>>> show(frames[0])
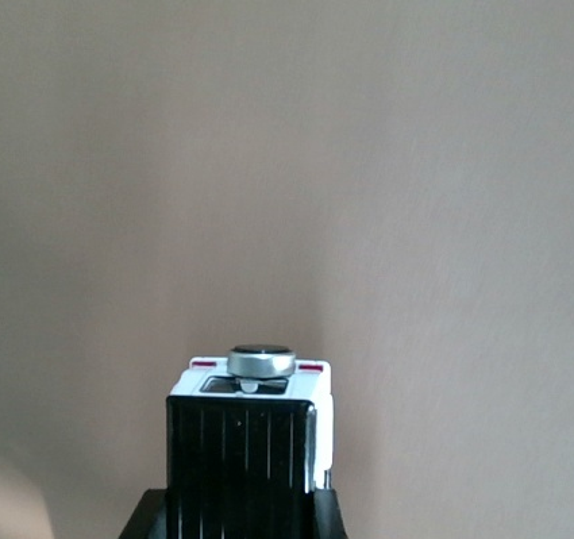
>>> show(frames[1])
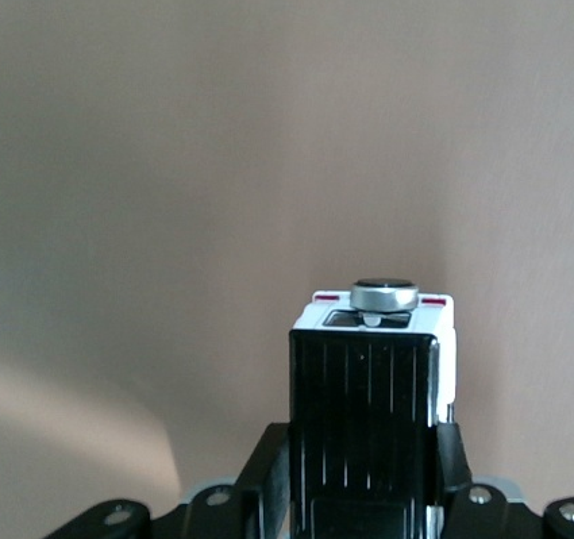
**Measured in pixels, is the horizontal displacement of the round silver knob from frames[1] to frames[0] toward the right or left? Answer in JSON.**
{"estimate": "left"}

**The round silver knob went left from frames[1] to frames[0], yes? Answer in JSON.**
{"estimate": "yes"}

